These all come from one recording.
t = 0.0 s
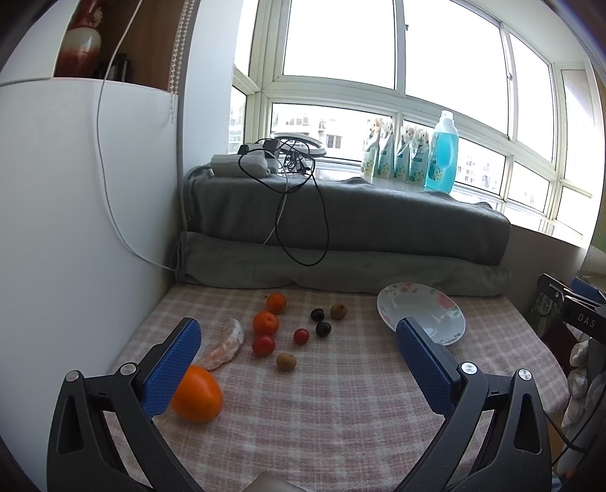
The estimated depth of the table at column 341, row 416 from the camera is 22.5 cm.
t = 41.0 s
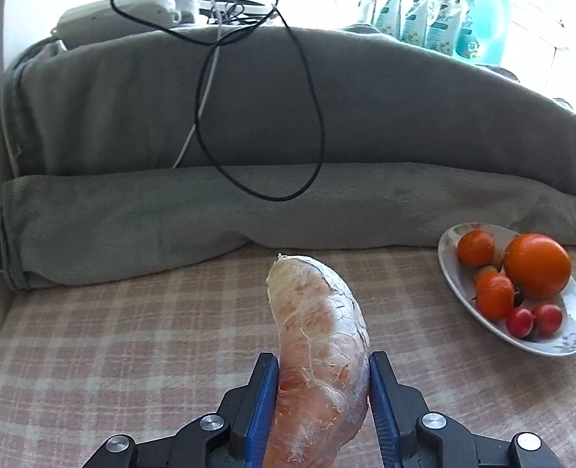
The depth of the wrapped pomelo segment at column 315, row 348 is 10.4 cm.
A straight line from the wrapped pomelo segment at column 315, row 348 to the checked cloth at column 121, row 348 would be 16.9 cm long.
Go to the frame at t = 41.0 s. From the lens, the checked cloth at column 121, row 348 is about 20.0 cm away.
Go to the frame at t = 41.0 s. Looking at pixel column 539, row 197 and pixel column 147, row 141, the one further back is pixel column 539, row 197.
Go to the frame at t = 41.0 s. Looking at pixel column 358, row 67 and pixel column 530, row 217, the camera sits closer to pixel column 358, row 67.
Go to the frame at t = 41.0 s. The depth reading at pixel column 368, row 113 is 28.6 cm.
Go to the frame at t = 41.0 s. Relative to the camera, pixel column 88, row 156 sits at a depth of 26.2 cm.
